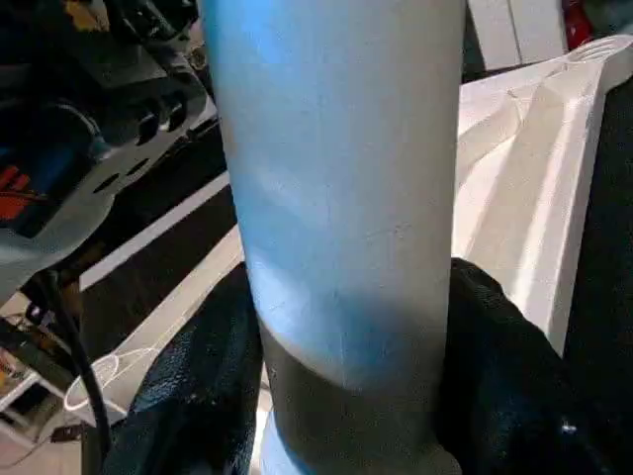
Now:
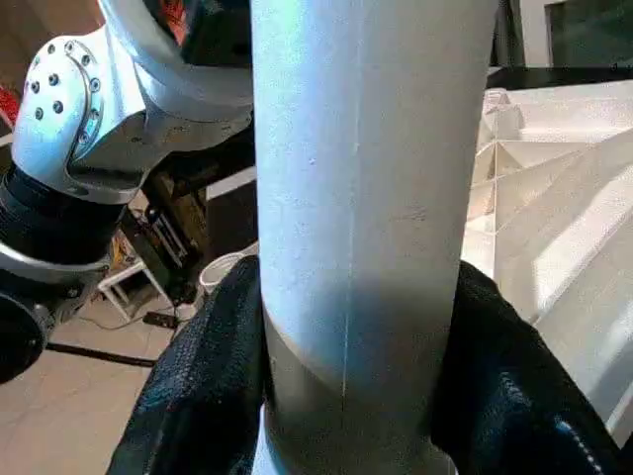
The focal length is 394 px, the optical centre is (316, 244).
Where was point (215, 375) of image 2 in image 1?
on the gripper
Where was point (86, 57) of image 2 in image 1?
out of view
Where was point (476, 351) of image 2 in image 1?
on the gripper
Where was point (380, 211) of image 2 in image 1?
moved
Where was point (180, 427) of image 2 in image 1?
on the gripper
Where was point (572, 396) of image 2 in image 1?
on the gripper
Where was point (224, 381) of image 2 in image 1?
on the gripper
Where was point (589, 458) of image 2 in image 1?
on the gripper
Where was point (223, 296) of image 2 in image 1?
on the gripper
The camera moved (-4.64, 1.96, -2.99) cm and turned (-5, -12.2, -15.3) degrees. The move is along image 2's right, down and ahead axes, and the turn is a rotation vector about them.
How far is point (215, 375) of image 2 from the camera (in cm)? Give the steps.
Same point in image 1: it moves with the camera, so can't triangulate
Estimated depth ≈ 6.5 cm
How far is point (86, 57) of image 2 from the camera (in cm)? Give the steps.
Same point in image 1: out of view, so can't triangulate
Estimated depth ≈ 18.4 cm
